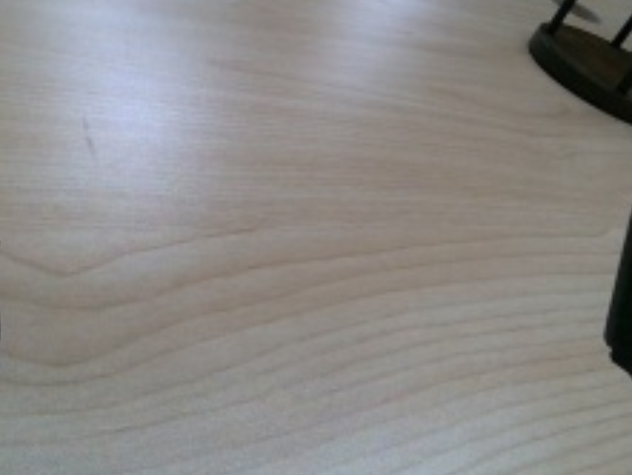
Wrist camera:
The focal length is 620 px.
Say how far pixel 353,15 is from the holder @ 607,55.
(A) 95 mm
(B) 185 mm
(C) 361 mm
B

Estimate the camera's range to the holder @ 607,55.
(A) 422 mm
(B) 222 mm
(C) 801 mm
A

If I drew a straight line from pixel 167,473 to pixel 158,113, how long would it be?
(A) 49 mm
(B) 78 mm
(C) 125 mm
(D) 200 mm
C

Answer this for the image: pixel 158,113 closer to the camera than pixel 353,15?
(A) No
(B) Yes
B

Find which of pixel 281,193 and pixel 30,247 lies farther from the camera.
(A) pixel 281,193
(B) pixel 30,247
A

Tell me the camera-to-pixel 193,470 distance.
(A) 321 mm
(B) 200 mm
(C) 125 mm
C

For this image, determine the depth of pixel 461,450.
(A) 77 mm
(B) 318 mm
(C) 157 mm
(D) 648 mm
C

